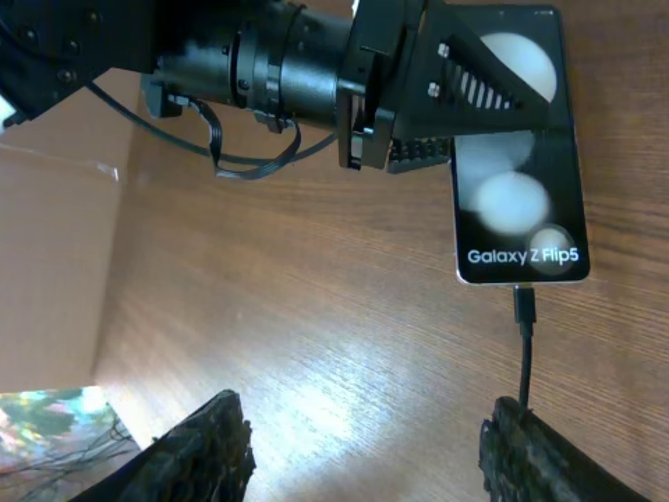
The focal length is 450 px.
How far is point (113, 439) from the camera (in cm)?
207.2
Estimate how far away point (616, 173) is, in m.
0.242
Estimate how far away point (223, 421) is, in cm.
8.3
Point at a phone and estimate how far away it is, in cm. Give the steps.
Pixel: (520, 227)
Edge pixels: (453, 147), (574, 140)
Size in the image = √((574 - 453)² + (147 - 140)²) = 121 px
True size ≈ 6.2 cm
Depth = focal length · true size / size in the image = 450 · 6.2 / 121 = 23.1 cm
